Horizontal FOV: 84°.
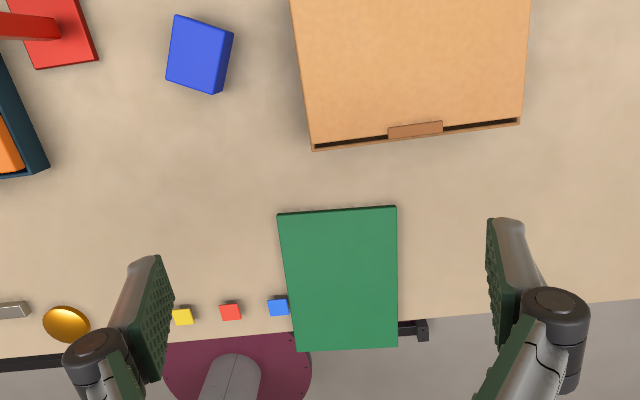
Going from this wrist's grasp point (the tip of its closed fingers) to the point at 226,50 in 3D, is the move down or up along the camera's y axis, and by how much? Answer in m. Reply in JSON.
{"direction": "up", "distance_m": 0.147}

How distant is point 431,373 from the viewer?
1434 mm

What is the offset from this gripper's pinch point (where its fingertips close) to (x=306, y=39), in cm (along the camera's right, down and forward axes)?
(-1.0, -13.4, 8.2)

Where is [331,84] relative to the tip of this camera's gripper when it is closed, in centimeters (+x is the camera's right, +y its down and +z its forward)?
(0.7, -10.7, 9.3)

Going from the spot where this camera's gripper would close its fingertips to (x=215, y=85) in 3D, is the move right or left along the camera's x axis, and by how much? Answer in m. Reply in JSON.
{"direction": "left", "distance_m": 0.085}

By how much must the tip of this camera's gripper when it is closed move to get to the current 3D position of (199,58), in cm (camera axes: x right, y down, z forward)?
(-9.5, -13.7, 12.1)

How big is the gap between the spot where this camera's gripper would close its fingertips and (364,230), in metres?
0.20

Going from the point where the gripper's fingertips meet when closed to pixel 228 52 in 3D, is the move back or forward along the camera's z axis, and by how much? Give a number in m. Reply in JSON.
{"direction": "forward", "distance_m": 0.138}

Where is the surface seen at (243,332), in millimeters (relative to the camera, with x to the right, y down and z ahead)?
(-91, 157, 421)

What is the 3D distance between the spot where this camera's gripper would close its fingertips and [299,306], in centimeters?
25.6

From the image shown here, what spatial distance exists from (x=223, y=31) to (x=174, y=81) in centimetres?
5.6

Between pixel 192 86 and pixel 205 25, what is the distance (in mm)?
47

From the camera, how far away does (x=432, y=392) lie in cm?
147.5

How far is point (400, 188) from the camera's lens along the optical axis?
34.7 centimetres

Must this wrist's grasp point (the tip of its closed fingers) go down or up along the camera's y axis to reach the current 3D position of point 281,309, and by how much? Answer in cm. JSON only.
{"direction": "down", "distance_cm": 9.5}

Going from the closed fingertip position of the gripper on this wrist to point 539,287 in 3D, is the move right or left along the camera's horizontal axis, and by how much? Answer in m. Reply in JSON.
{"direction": "right", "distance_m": 0.062}

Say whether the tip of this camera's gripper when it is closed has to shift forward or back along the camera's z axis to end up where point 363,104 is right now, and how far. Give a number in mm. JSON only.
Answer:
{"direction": "forward", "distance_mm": 98}

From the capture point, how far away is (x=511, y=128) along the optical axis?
0.32 metres

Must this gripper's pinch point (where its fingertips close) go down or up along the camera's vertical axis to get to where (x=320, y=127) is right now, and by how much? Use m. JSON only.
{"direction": "up", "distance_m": 0.080}

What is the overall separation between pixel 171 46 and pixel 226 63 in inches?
1.72
